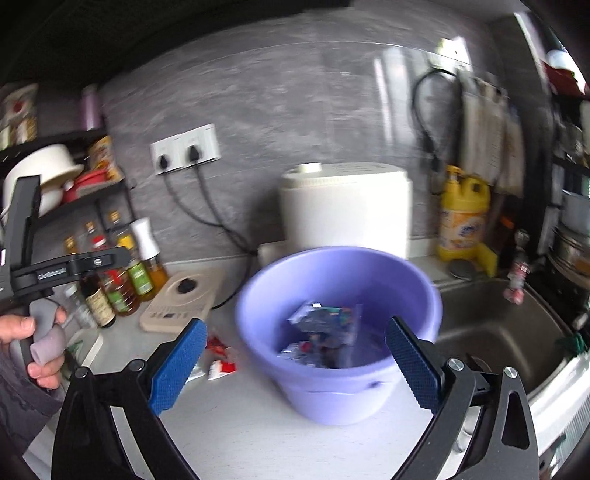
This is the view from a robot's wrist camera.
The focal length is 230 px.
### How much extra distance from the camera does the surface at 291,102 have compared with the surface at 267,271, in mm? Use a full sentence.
The depth of the surface at 291,102 exceeds that of the surface at 267,271 by 151 millimeters.

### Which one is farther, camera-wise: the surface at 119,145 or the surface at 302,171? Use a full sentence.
Of the surface at 119,145 and the surface at 302,171, the one farther from the camera is the surface at 119,145.

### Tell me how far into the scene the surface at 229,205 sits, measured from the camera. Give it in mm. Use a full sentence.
Relative to the camera, the surface at 229,205 sits at a depth of 522 millimeters.

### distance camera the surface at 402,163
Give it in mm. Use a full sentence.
The picture puts the surface at 402,163 at a depth of 462 millimeters.

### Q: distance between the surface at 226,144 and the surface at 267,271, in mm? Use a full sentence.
The real-world distance between the surface at 226,144 and the surface at 267,271 is approximately 353 millimeters.

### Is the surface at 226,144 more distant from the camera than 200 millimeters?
yes

